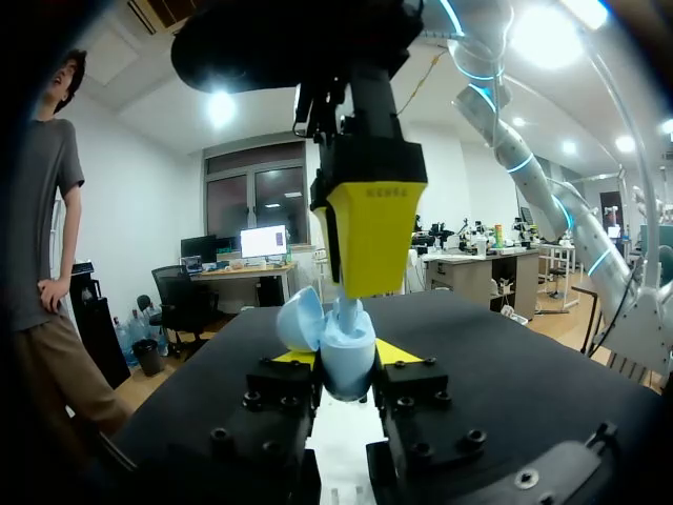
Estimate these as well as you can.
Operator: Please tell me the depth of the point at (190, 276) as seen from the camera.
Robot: Maybe 177.2 cm.
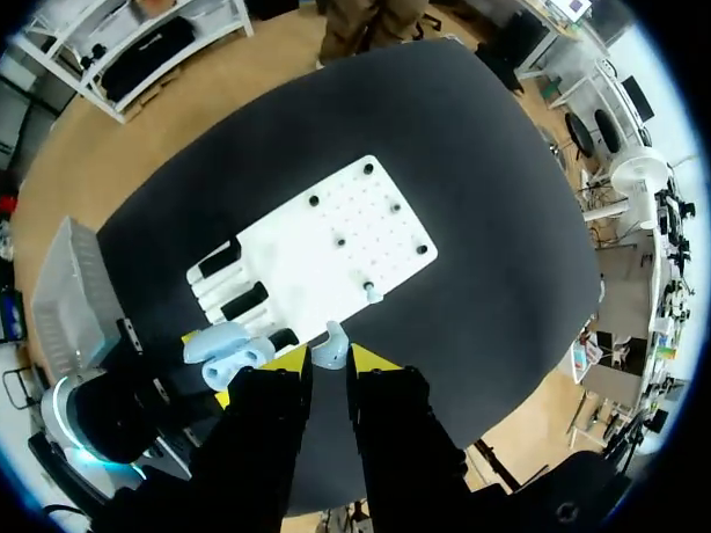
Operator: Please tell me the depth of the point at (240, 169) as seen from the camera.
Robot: Maybe 29.0 cm.
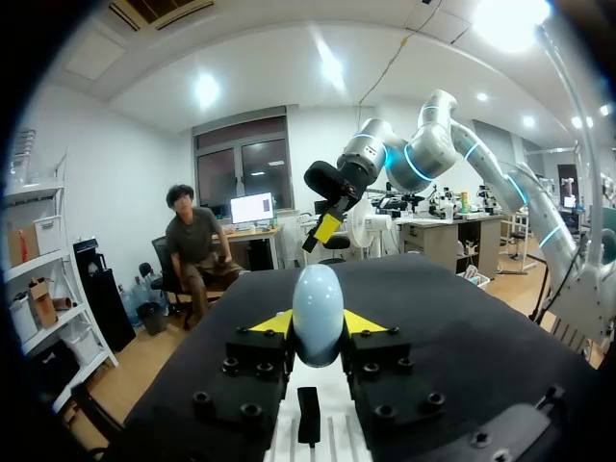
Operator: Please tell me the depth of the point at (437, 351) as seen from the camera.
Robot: Maybe 22.8 cm.
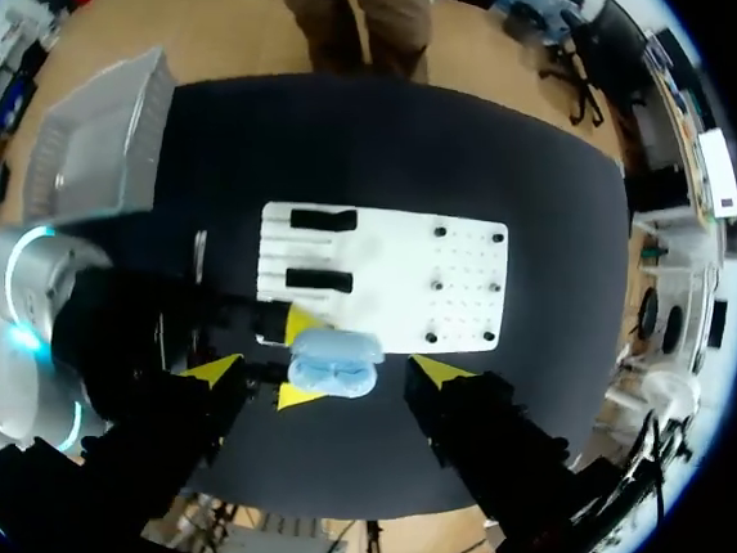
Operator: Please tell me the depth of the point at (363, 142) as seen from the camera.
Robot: Maybe 29.4 cm.
